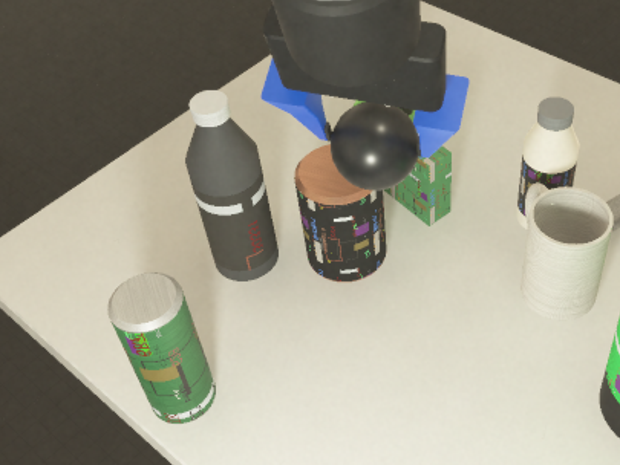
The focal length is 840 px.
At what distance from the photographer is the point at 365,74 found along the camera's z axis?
41.9 cm

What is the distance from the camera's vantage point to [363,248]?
73.5 centimetres

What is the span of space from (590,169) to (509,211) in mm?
104

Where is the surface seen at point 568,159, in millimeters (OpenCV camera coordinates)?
(223, -63, 713)

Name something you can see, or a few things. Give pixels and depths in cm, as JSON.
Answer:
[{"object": "ball", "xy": [374, 146], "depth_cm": 55.0}, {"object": "bottle", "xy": [548, 150], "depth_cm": 70.9}]

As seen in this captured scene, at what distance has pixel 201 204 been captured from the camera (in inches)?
28.38

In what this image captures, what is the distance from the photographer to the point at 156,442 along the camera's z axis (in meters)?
0.69

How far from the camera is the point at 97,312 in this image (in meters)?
0.78

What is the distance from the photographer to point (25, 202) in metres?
2.12

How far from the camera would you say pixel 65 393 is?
1729 millimetres

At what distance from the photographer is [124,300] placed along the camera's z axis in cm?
60.8

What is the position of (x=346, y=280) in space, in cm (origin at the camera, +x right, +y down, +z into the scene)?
(3.3, 4.3, 76.2)
